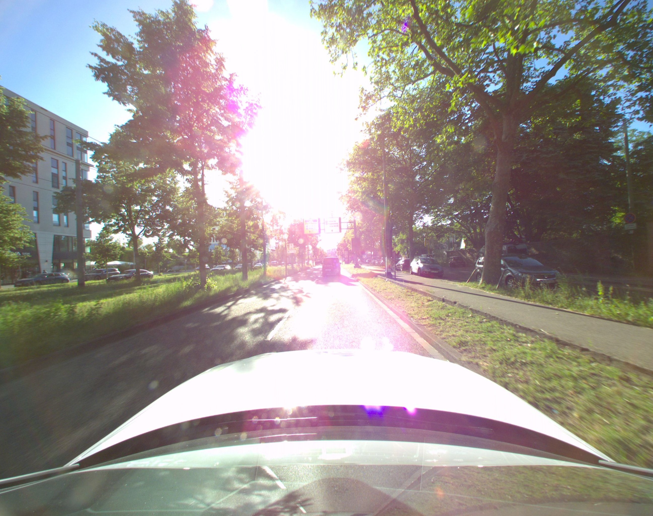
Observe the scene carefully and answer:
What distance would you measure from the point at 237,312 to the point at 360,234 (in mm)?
35977

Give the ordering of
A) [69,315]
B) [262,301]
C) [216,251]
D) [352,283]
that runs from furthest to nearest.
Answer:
[216,251], [352,283], [262,301], [69,315]

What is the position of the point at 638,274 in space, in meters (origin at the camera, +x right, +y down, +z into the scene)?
(17.51, 1.00, 13.90)

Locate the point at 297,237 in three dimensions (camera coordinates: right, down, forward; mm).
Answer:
(-5415, -3024, 38936)

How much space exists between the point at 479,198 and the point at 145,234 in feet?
82.4

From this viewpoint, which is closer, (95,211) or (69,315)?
(69,315)

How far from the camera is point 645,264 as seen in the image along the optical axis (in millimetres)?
13989

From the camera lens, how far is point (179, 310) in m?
7.25

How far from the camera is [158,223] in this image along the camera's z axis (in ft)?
73.6

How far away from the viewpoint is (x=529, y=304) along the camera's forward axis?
6348 mm

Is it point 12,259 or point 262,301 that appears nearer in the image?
point 262,301

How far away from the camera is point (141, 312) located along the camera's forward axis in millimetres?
6263

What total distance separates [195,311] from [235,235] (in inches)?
1412

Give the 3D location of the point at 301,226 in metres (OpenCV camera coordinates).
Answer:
(-4.65, -4.59, 38.31)

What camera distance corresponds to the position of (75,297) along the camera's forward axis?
1212 centimetres

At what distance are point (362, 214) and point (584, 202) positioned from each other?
26.7 m

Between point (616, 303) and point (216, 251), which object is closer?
point (616, 303)

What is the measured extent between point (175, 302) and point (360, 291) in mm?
7387

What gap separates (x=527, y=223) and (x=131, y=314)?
31.9m

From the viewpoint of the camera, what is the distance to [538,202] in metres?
23.9

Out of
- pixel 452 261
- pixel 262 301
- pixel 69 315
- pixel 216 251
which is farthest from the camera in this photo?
pixel 216 251

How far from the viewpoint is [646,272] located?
13.8 meters

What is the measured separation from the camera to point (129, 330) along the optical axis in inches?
207
